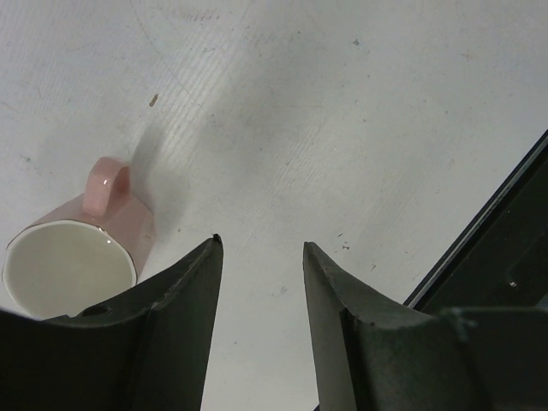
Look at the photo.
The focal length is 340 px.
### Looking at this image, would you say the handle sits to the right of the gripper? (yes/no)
No

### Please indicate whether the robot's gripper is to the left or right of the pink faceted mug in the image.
right

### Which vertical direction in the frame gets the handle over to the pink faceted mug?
down

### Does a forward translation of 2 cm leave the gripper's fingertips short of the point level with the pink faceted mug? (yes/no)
Yes

